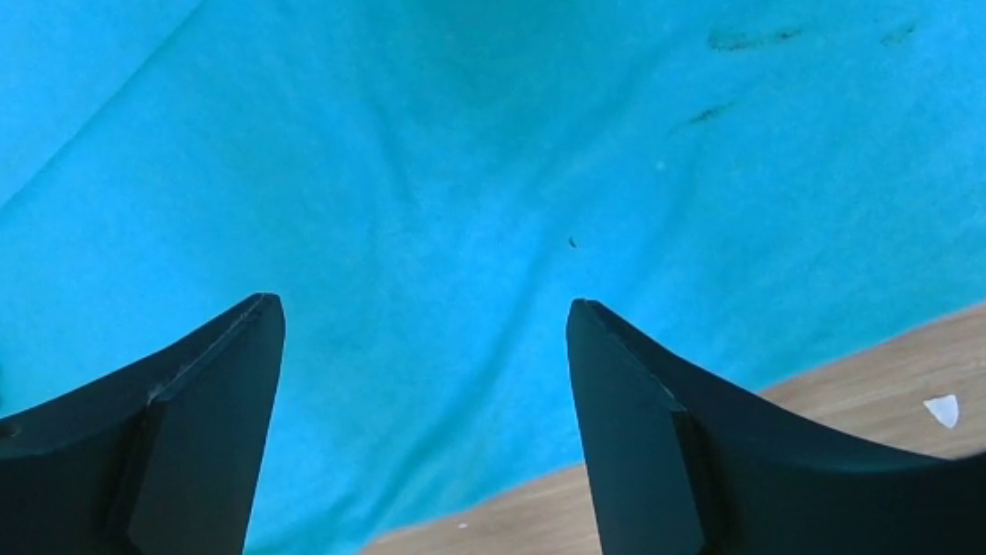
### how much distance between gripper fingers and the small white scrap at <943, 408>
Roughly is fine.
0.20 m

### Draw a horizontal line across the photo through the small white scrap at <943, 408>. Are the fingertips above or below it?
above

